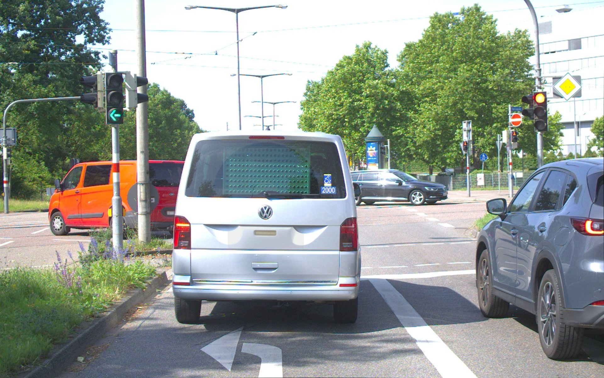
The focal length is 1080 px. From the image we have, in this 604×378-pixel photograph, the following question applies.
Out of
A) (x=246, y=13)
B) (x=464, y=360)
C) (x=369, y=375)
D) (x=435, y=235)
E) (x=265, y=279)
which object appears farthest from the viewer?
(x=246, y=13)

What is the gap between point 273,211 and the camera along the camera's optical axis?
9.64 metres

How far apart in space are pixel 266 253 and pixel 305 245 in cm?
36

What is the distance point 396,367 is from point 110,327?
9.83 ft

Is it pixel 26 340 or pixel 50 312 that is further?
pixel 50 312

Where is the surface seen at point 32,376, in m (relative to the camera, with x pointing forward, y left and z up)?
(7.36, 1.83, -1.29)

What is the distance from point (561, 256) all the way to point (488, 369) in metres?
1.05

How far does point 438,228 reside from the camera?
28.1 m

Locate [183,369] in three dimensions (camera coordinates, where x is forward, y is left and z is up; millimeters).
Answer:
(8442, 914, -1434)

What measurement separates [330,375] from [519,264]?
9.11ft

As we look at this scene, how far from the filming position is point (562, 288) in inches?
345

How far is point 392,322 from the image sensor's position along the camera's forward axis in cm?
1112

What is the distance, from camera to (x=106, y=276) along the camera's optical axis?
13.0 metres

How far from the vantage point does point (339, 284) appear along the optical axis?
989 centimetres

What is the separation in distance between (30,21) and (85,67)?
22.5ft

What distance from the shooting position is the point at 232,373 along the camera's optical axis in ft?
27.1

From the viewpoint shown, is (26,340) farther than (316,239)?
No

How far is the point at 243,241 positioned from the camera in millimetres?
9695

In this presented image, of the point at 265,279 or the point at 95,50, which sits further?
the point at 95,50

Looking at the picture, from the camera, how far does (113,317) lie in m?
10.4

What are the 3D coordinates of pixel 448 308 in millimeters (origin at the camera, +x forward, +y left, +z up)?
(12327, -1698, -1403)

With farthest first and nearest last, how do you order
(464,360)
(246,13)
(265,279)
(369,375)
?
(246,13), (265,279), (464,360), (369,375)

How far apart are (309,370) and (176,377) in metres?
1.06
